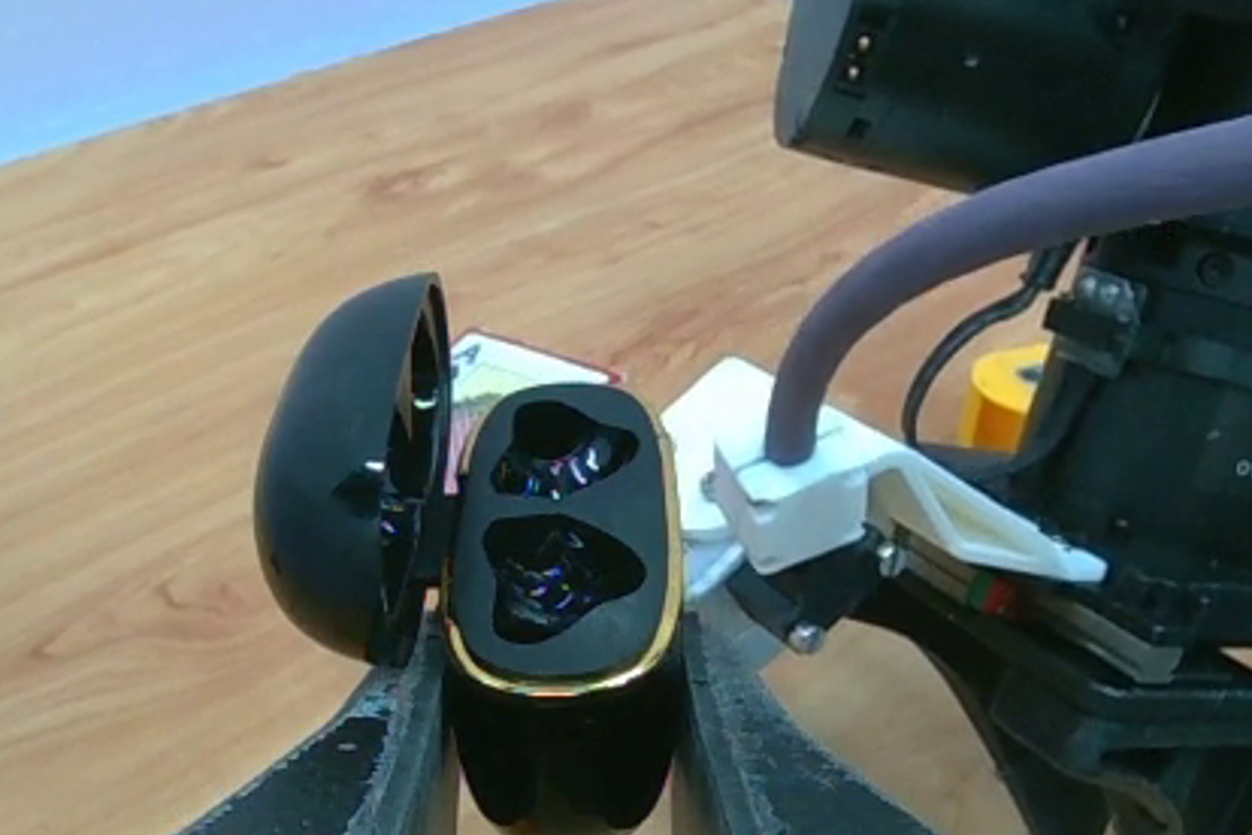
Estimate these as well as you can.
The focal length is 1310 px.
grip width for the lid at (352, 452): 2cm
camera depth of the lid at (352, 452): 12cm
